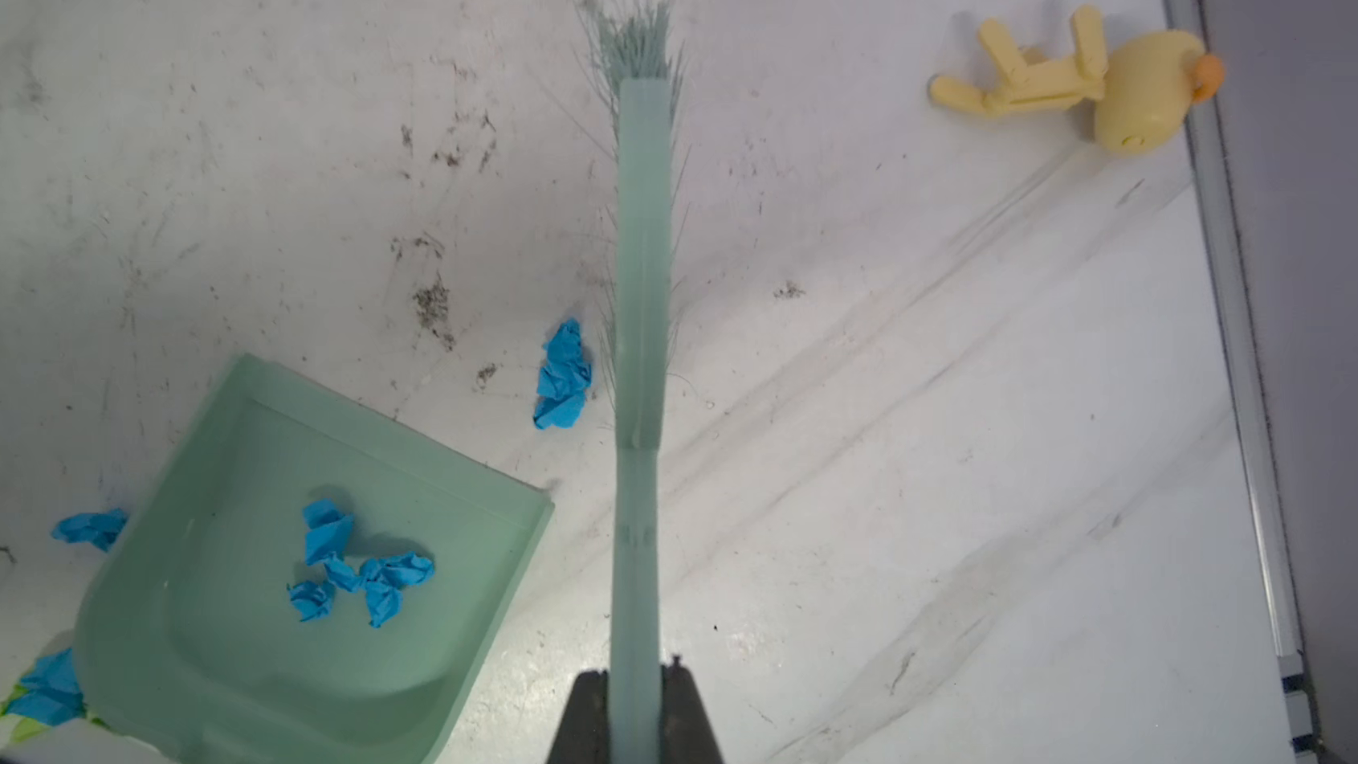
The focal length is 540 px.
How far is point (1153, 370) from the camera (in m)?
0.247
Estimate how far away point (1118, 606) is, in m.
0.248
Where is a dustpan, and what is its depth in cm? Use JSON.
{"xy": [308, 716], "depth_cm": 23.0}
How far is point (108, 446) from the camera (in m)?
0.230
